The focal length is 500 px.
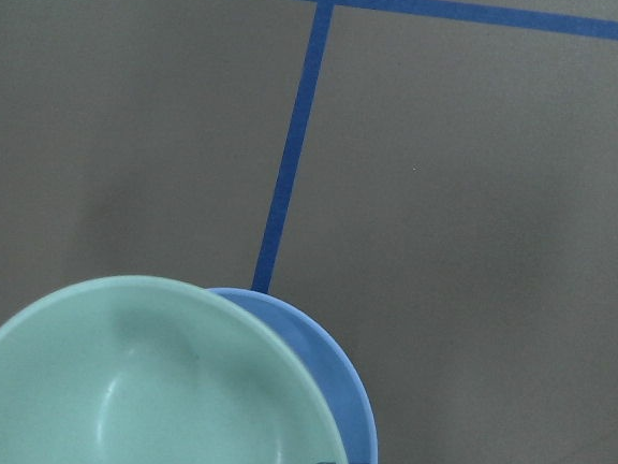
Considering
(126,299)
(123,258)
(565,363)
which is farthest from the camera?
(123,258)

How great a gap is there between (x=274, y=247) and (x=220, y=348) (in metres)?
0.10

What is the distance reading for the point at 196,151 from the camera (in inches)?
11.37

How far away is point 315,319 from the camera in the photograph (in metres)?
0.27

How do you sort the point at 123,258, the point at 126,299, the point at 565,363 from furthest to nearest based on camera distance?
1. the point at 123,258
2. the point at 565,363
3. the point at 126,299

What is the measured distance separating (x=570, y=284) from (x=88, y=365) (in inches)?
8.96

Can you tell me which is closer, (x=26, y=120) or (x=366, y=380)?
(x=366, y=380)

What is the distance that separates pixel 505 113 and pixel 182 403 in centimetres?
21.4

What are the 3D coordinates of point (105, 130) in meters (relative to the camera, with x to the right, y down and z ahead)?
(-0.124, -0.062, 0.298)

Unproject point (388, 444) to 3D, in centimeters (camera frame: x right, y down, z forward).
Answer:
(4.2, 11.1, 26.1)

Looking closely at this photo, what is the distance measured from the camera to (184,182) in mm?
288

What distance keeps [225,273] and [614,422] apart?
0.21 metres

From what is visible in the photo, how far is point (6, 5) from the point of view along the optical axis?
316 mm

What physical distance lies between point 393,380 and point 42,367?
0.17 metres

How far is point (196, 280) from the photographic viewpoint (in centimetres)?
28.3

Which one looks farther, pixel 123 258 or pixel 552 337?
pixel 123 258

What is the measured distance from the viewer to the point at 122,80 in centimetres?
29.9

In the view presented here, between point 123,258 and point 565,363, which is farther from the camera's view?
point 123,258

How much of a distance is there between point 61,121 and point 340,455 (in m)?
0.26

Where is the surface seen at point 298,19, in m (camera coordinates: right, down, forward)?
(-0.006, -0.123, 0.286)

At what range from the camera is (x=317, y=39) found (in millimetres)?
283

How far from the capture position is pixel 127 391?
0.19 metres

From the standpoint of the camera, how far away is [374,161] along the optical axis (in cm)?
27.3
